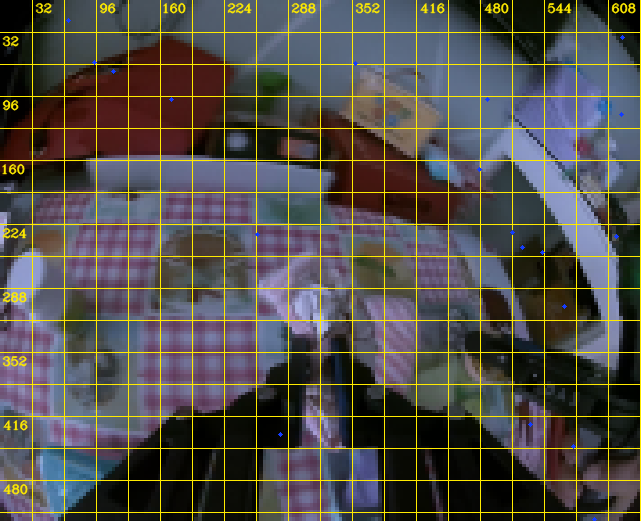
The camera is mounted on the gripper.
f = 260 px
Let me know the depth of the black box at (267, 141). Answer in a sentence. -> The camera is separated from the black box at (267, 141) by 340mm.
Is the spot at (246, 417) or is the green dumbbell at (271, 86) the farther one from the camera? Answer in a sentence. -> Of the spot at (246, 417) and the green dumbbell at (271, 86), the one with the larger depth is the green dumbbell at (271, 86).
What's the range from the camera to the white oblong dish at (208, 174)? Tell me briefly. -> The white oblong dish at (208, 174) sits 341mm from the camera.
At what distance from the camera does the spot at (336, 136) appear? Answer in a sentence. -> The spot at (336, 136) has a depth from the camera of 492mm.
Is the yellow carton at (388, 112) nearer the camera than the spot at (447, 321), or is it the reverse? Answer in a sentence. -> Comparing the yellow carton at (388, 112) with the spot at (447, 321), the nearer to the camera is the spot at (447, 321).
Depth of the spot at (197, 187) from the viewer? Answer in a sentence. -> From the viewpoint of this photo, the spot at (197, 187) is 348mm away.
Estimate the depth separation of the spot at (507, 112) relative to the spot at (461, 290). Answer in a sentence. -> Taking the spot at (461, 290) as the reference, the spot at (507, 112) is farther away by 174mm.
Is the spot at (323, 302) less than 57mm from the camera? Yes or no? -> no
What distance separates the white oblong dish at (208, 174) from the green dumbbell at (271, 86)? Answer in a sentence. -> Measured point to point, the white oblong dish at (208, 174) and the green dumbbell at (271, 86) are 284mm apart.
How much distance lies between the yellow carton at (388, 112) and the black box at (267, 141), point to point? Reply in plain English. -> Straight-line distance, the yellow carton at (388, 112) to the black box at (267, 141): 306mm.
